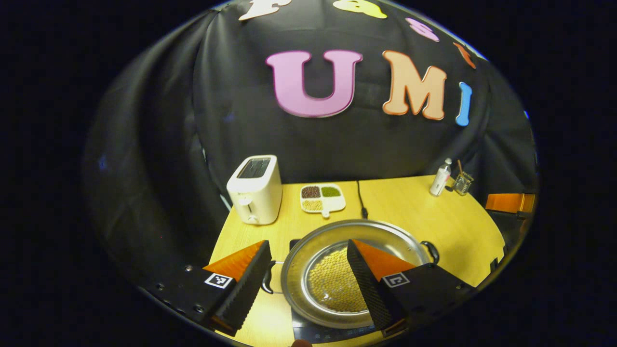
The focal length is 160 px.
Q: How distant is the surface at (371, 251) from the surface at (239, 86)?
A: 58.6 cm.
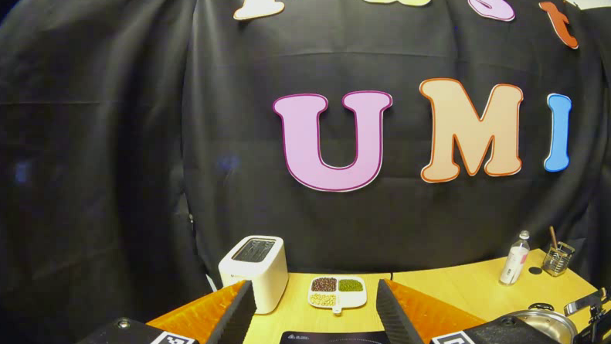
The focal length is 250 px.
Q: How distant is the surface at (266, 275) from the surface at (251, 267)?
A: 3.9 cm.
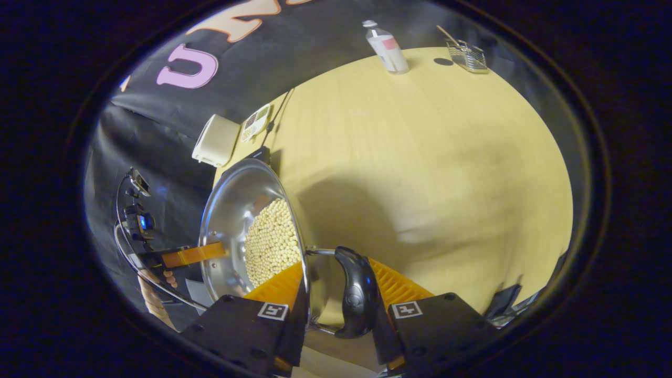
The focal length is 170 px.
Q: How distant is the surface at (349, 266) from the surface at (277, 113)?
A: 57.1 cm.
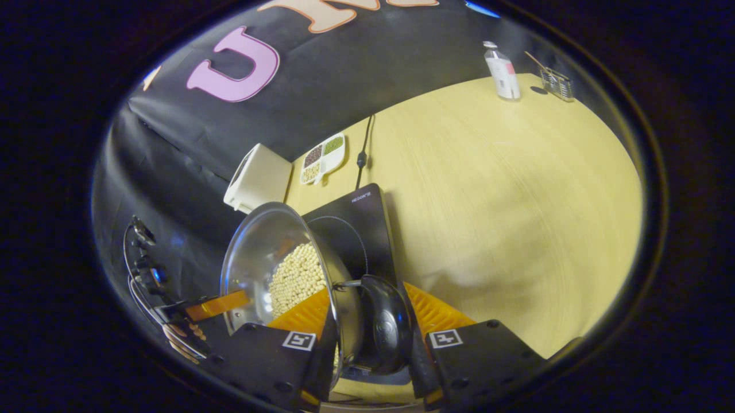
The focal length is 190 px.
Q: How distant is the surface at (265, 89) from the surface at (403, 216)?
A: 51.4 cm.
